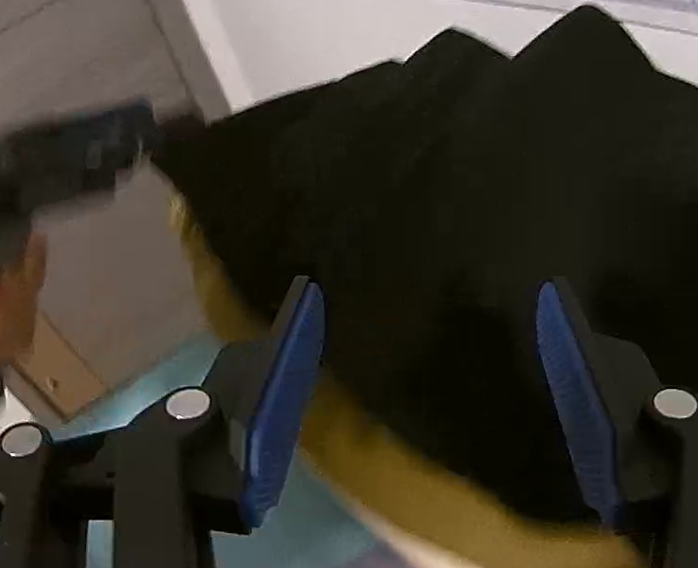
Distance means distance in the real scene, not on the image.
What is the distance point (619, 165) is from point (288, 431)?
0.635 feet

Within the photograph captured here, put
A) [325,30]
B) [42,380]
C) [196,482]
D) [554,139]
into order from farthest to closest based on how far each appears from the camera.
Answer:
1. [42,380]
2. [325,30]
3. [554,139]
4. [196,482]

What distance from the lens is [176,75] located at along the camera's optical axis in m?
1.277

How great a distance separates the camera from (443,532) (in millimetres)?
195

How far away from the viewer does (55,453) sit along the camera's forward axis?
77 millimetres

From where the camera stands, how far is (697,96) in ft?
0.820

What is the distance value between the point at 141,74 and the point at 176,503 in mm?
1356

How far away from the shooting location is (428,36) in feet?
1.682

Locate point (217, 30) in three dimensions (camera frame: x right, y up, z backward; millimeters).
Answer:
(-322, 573, -1253)

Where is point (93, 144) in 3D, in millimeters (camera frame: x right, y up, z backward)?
(-111, 54, -230)

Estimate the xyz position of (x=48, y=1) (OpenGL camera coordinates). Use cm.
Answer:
(-68.3, 56.5, -105.3)

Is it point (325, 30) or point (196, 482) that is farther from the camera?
point (325, 30)

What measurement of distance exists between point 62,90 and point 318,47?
0.736 m

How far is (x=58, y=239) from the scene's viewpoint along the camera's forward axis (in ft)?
4.528

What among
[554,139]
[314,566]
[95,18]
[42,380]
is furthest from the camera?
[42,380]

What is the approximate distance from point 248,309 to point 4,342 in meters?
0.136

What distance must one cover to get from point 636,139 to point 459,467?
0.518 ft

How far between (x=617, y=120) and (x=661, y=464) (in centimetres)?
20.3

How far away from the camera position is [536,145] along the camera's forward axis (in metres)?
0.227

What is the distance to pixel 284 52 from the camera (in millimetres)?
935

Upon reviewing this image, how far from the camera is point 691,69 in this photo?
0.279m

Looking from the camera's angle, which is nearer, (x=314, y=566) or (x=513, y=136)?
(x=513, y=136)

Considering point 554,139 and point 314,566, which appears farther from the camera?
point 314,566
